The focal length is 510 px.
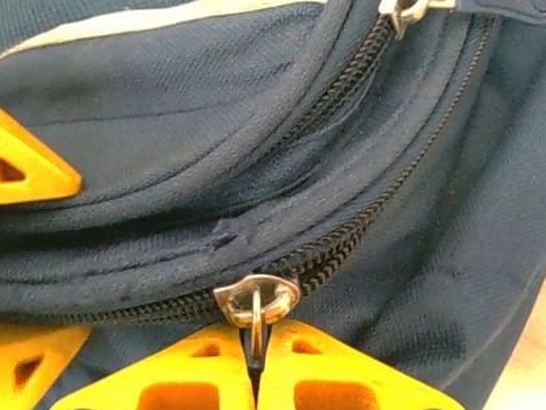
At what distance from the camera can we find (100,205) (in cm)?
9.4

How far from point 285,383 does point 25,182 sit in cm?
5.3

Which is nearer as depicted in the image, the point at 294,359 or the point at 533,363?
the point at 294,359

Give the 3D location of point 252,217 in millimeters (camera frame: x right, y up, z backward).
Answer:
(-4, -2, -92)

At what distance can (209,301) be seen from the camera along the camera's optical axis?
92 mm

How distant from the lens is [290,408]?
0.067m

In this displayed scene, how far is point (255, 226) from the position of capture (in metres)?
0.091

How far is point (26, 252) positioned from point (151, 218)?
0.079 feet

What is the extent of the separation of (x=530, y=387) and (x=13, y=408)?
0.163 metres

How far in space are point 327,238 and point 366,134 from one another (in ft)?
0.068

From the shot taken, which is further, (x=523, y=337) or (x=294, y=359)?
(x=523, y=337)

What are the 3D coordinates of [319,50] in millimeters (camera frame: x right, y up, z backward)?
(8, 28, -91)

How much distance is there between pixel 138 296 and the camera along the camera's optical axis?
0.090 metres

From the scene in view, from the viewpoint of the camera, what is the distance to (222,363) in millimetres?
78

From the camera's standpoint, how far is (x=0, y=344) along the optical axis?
83mm

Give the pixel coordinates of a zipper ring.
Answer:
(256, 300)

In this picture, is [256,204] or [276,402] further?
[256,204]

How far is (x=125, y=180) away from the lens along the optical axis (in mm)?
95
